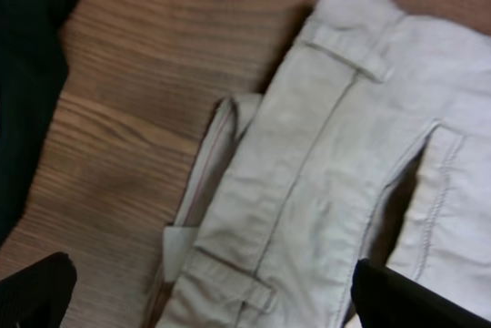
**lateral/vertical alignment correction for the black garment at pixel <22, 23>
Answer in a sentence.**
Getting the TCP in line with the black garment at pixel <22, 23> takes 0.115 metres left and 0.071 metres up.

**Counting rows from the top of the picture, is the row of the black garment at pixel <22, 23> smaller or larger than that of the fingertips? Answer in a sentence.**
The row number is smaller for the black garment at pixel <22, 23>.

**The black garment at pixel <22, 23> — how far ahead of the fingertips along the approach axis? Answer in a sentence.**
Measured along the approach axis, the fingertips are short of the black garment at pixel <22, 23> by 0.125 metres.

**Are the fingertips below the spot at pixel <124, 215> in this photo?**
Yes.

